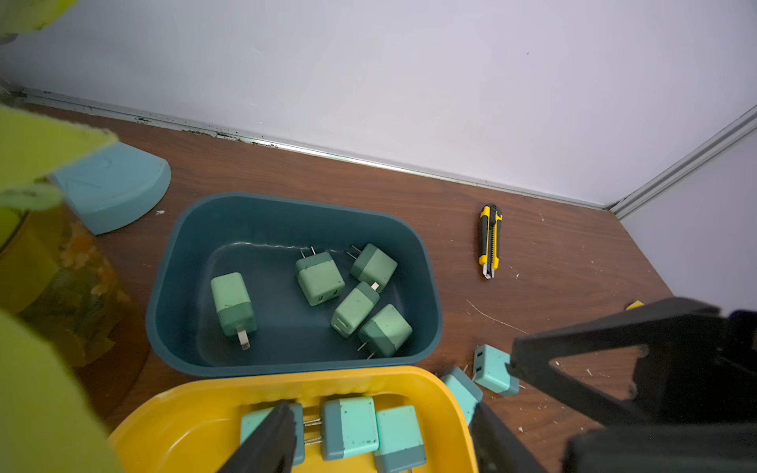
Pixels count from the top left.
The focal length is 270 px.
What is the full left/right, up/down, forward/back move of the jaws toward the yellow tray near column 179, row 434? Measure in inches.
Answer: Left by 6.0 inches, down by 4.6 inches and forward by 2.4 inches
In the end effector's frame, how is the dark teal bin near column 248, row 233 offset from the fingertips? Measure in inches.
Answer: Left by 5.8 inches, down by 1.1 inches and forward by 8.5 inches
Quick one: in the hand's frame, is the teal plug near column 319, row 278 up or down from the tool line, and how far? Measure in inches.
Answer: Down by 2.4 inches
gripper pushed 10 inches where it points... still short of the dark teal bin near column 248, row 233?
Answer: No
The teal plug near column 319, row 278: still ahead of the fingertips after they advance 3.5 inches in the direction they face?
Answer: Yes
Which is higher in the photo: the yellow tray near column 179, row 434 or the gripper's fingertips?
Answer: The gripper's fingertips
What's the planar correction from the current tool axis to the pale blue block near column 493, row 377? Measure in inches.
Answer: Right by 5.0 inches and down by 6.3 inches
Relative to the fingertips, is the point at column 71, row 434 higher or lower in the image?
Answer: Lower
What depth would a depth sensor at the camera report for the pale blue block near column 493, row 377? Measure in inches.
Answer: 11.7 inches
